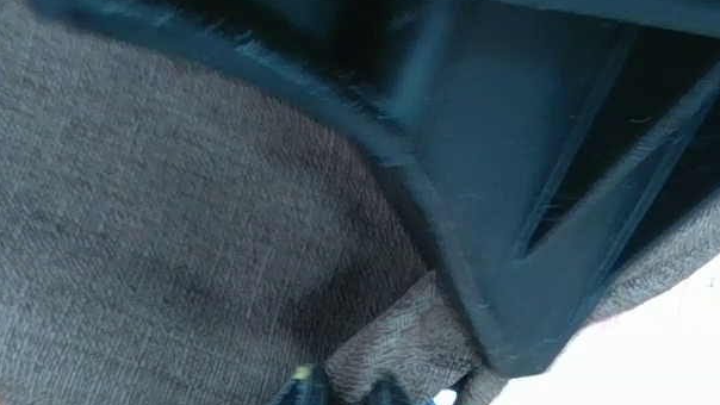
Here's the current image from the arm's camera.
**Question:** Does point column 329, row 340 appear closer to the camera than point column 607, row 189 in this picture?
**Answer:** no

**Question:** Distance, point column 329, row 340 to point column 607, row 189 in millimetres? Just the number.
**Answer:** 71

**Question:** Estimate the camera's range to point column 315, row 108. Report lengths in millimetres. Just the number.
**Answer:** 74

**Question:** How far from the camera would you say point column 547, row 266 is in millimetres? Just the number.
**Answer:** 121

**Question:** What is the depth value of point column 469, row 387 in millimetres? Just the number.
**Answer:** 158

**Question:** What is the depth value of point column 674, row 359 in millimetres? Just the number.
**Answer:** 176

